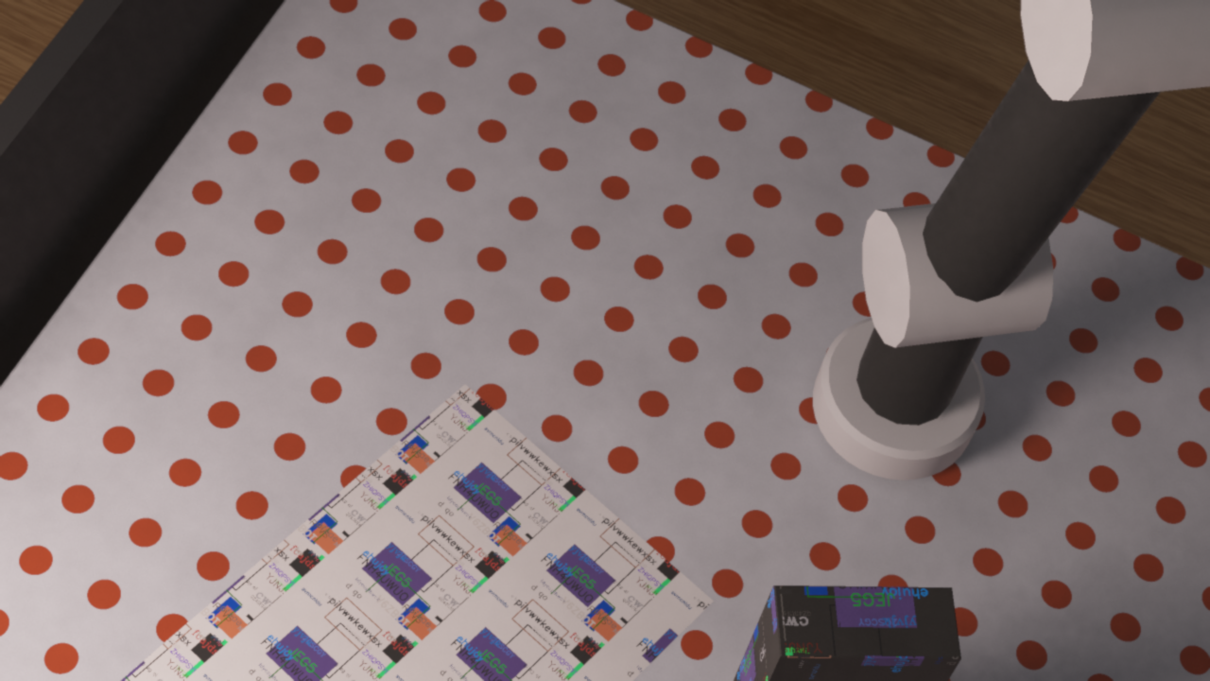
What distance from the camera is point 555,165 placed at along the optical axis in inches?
63.06

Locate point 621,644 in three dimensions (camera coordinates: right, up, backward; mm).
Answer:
(10, -182, -1425)

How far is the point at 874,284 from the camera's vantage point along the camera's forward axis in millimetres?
1404

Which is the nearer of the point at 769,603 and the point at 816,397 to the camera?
the point at 769,603

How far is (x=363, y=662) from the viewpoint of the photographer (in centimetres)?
139.9

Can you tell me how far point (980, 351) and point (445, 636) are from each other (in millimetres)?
409

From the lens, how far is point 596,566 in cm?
145.0

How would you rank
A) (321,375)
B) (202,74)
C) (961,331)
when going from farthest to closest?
(202,74) → (321,375) → (961,331)

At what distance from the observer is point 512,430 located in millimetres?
1492

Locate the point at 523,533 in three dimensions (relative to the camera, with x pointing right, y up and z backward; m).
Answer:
(-0.050, -0.118, -1.456)

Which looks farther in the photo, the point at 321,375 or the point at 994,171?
the point at 321,375

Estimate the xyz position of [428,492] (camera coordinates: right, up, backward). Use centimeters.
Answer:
(-10.8, -9.3, -146.2)

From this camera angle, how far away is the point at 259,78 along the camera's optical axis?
1609 mm

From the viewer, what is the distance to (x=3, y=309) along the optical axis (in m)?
1.485

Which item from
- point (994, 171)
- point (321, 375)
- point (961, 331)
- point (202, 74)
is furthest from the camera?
point (202, 74)

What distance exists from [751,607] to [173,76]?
52.3cm

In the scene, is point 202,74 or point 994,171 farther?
point 202,74

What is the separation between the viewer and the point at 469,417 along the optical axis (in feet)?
4.899

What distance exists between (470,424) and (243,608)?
0.187 metres

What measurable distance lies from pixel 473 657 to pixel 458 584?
48mm

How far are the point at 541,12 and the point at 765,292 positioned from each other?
26.7 centimetres

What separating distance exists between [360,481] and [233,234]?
0.648ft

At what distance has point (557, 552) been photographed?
1452mm
